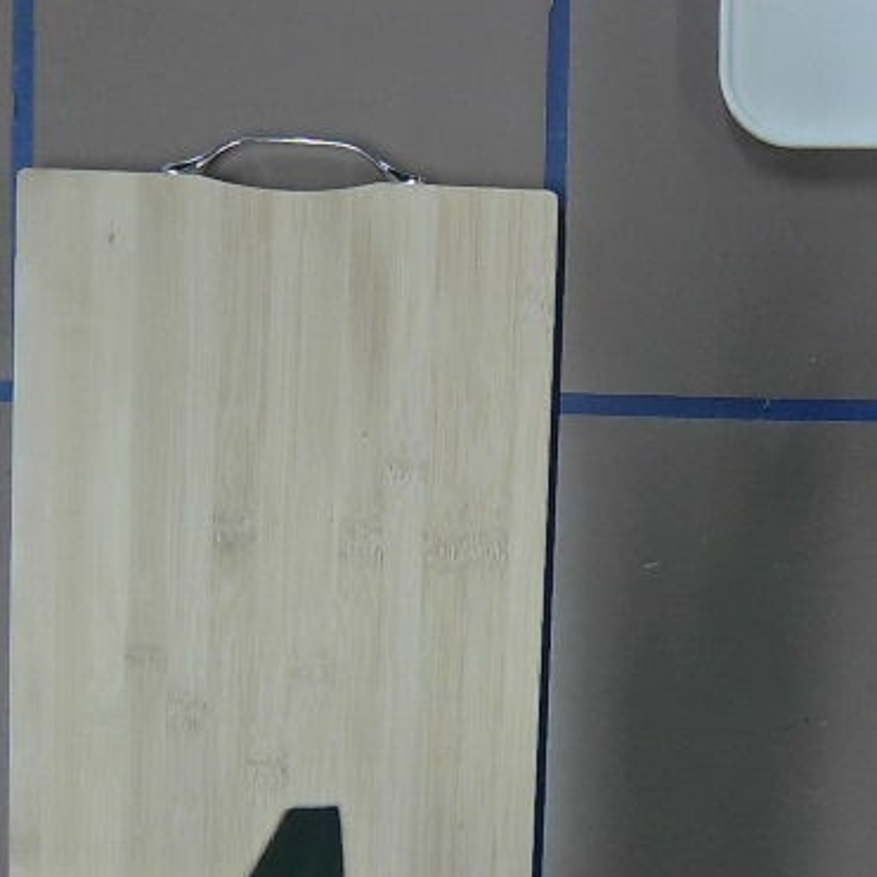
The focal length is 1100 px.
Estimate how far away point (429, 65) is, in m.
0.50
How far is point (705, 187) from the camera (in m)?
0.50
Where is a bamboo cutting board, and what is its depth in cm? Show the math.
Location: (282, 429)
Endpoints: (14, 532), (543, 552)
Apparent span = sqrt((543 - 14)^2 + (552 - 532)^2) = 529 px
Real span ≈ 24.2 cm
Distance from the camera = focal length * real span / apparent span = 1100 * 24.2 / 529 = 50.3 cm
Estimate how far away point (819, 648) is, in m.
0.52
